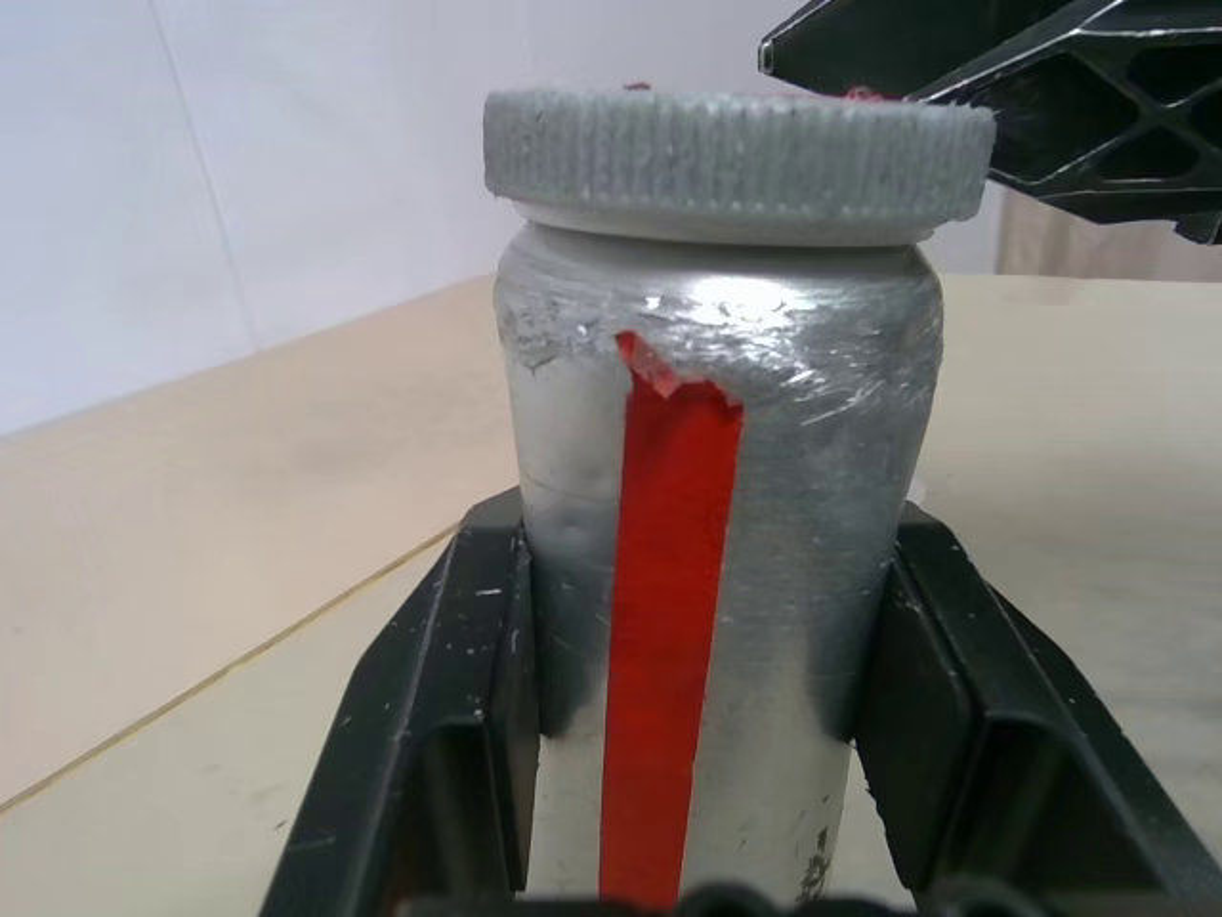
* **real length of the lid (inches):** 1.6
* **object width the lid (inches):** 0.4
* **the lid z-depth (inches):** 2.2
